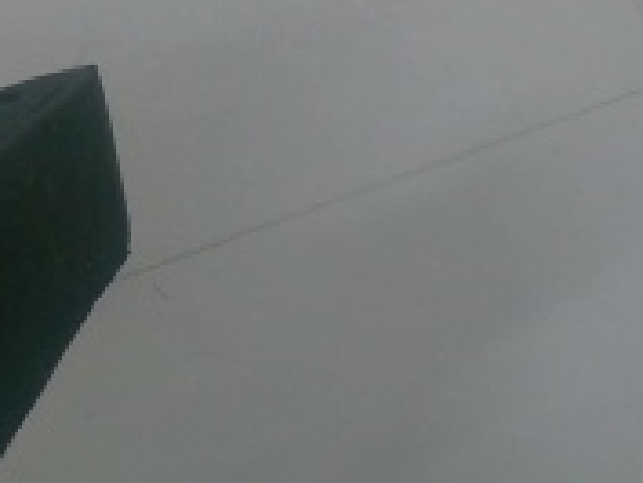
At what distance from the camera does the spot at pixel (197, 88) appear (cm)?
20.9 centimetres.
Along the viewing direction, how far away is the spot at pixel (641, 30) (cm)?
22.7 centimetres.
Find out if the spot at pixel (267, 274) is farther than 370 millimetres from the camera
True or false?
False.
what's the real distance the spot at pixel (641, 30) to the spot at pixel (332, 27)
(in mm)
95 millimetres.
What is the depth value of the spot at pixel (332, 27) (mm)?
220 millimetres.
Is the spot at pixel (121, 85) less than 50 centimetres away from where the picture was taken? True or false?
True.
